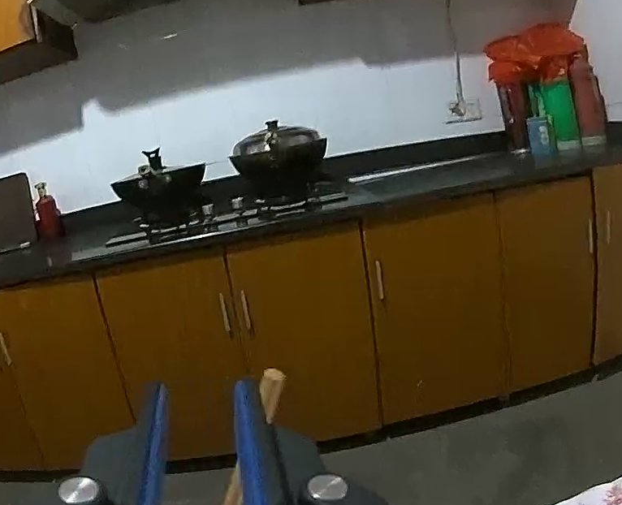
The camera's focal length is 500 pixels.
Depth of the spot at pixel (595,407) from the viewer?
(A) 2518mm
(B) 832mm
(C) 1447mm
C
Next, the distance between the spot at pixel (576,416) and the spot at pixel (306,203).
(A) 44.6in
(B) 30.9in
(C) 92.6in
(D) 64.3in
A
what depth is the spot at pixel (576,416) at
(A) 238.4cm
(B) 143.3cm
B
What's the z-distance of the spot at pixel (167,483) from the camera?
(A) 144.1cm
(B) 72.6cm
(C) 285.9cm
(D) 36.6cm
A
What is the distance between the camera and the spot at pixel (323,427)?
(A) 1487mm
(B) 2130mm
A
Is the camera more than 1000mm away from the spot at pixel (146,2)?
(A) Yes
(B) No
A
